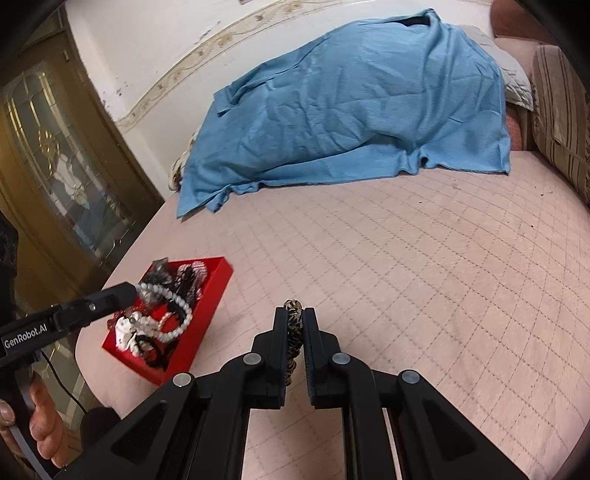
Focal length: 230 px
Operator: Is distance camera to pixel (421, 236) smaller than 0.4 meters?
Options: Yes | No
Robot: Yes
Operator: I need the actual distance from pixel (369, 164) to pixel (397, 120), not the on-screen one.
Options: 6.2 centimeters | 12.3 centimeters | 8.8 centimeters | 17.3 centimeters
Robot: 12.3 centimeters
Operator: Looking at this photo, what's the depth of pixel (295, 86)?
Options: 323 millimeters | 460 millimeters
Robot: 460 millimeters
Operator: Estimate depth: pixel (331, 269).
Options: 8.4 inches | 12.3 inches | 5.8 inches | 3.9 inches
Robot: 12.3 inches
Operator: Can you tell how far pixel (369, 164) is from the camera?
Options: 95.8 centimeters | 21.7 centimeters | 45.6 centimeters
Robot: 45.6 centimeters
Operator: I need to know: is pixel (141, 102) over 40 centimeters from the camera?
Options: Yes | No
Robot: Yes
